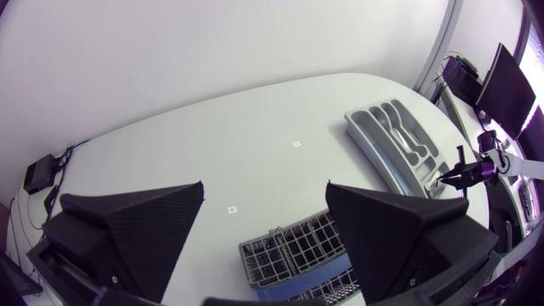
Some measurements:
1. The organizer at (399,139) and the spot at pixel (282,107): distance (centimeters)? A rough figure will do. Digits only.
39
2. The spot at pixel (206,109) and the spot at pixel (144,36): distance (centimeters)? A rough figure will do. Digits only.
30
3. The spot at pixel (176,155) and the spot at pixel (115,96): distance (centimeters)? A rough figure will do. Digits only.
28
4. The spot at pixel (379,94) and the spot at pixel (205,104): distance (centimeters)? A rough figure will do. Digits only.
67
5. Guess how far the organizer at (399,139) is from the lens. Answer in centimeters. A rough figure will do. Digits only.
49
6. Distance of the spot at pixel (282,107) from the lens (centimeters)? A rough figure will do. Digits only.
59
